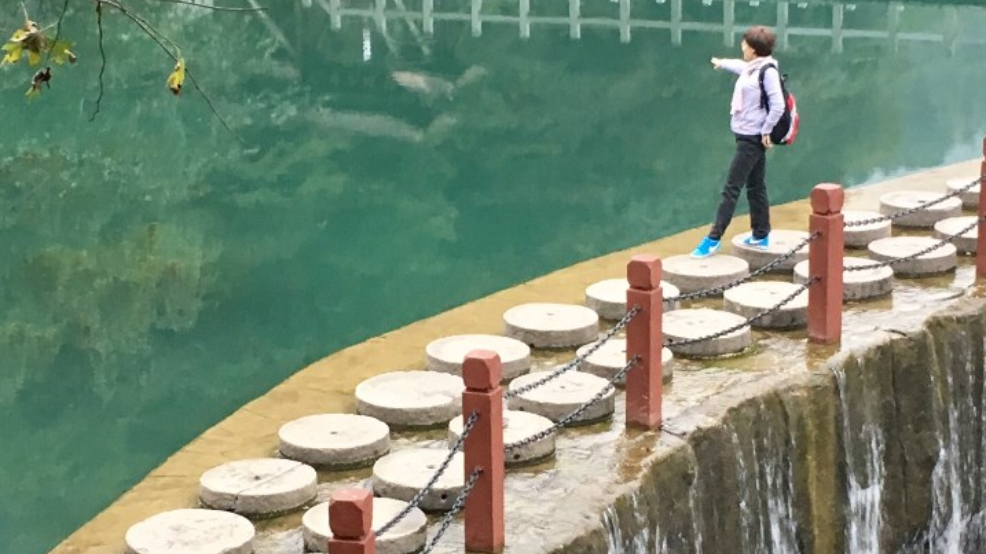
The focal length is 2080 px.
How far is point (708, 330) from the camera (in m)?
8.688
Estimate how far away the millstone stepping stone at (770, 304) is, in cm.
884.4
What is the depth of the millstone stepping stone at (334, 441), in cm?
774.6
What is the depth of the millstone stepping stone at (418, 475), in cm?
718.4
